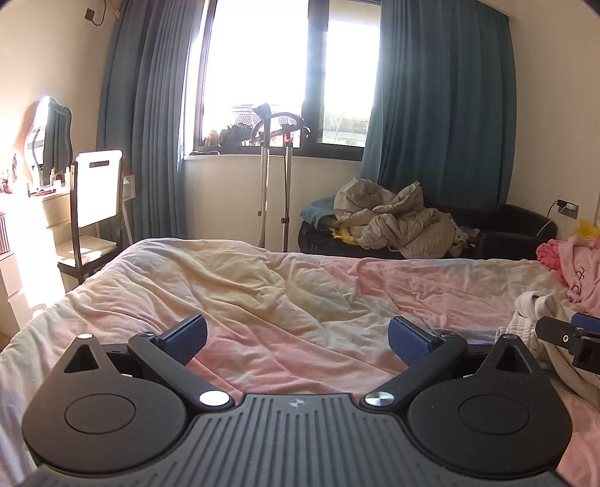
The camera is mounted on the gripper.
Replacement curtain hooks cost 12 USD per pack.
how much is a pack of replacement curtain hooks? 12 USD per pack
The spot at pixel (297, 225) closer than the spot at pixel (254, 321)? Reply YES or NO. NO
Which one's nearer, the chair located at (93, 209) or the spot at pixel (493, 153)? chair located at (93, 209)
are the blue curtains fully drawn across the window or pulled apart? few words pulled apart
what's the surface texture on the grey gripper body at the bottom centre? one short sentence It has parallel raised ridges running along it.
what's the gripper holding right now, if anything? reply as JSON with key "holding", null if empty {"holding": null}
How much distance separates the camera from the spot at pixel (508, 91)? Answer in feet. 4.7
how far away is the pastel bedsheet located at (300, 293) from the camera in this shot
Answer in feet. 1.7
